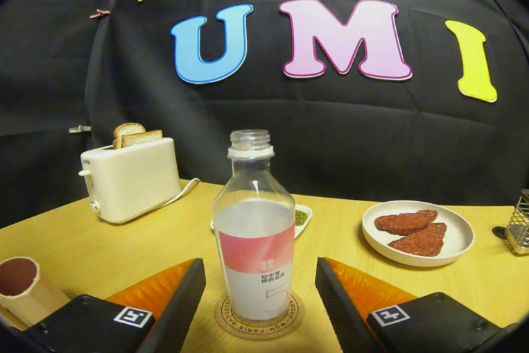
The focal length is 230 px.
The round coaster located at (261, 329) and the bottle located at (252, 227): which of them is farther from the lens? The round coaster
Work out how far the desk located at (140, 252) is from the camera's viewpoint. 30.6cm
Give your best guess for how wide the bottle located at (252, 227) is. 5.1cm
